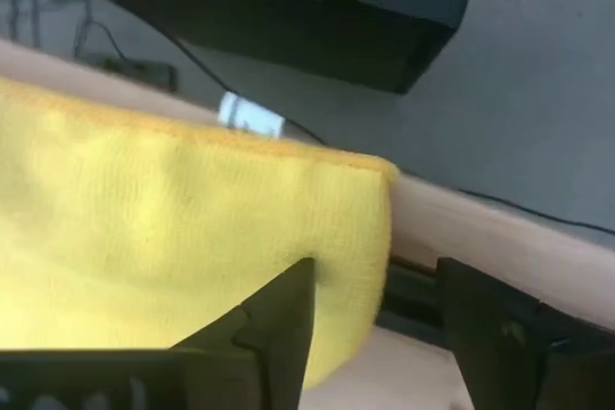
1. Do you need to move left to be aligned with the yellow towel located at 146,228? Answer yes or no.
Yes
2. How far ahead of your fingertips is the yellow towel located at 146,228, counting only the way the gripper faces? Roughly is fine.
Roughly 0.01 m
